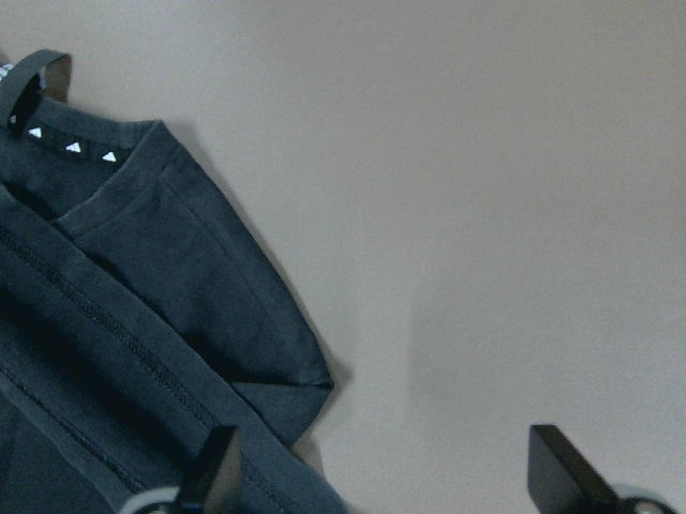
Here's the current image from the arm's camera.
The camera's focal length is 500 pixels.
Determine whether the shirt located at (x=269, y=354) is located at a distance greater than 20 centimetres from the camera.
Yes.
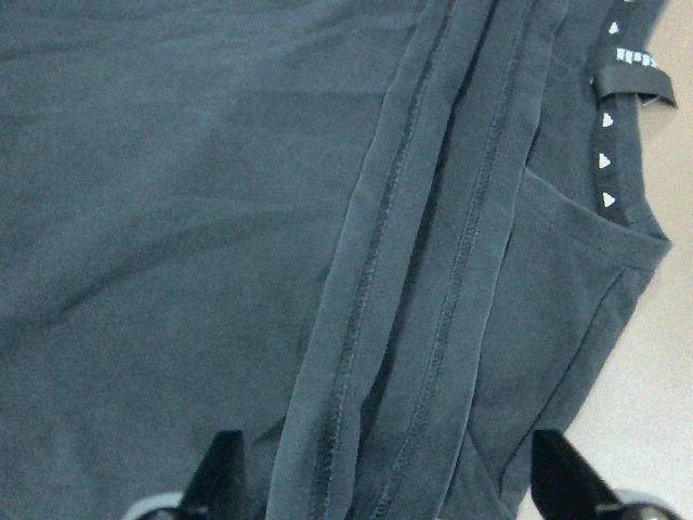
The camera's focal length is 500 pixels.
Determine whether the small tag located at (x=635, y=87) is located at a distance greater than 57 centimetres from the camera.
No.
